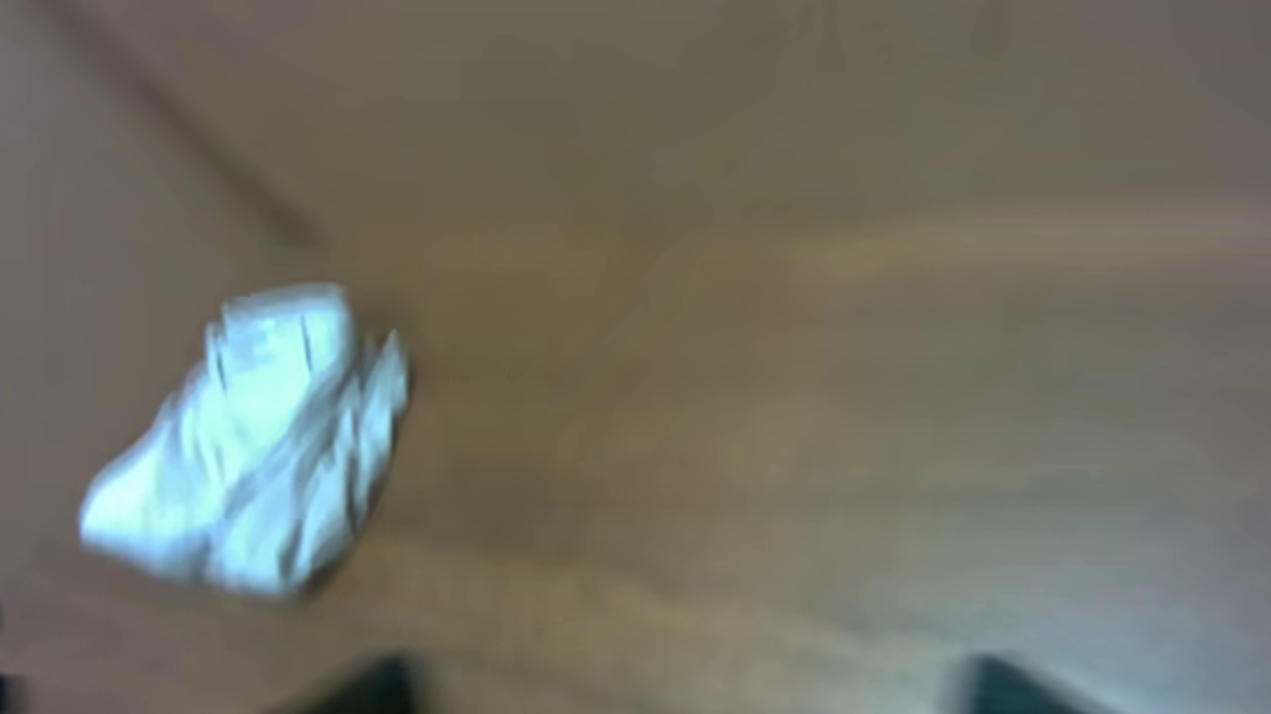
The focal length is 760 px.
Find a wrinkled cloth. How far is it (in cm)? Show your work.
Position in the image: (228, 506)
Endpoints: (172, 579), (356, 334)
Size in pixels = sqrt((356 - 172)**2 + (579 - 334)**2) = 306 px
Physical size ~ 27.4 cm
Depth = focal length * physical size / size in pixels = 760 * 27.4 / 306 = 68.1 cm
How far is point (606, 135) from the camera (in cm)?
70.6
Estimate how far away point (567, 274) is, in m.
0.780
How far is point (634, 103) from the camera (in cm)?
66.5
